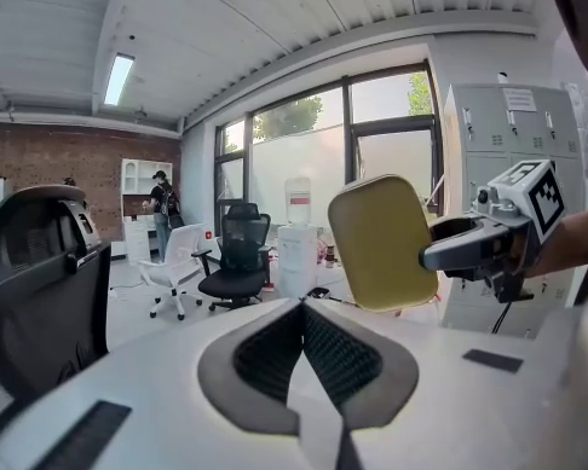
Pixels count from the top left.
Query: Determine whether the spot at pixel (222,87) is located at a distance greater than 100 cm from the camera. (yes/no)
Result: yes
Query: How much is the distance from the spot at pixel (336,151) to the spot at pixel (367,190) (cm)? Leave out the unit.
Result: 215
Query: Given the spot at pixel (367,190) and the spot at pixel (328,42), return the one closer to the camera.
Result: spot at pixel (367,190)
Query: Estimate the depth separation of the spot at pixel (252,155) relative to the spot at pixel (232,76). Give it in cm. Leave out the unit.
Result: 83
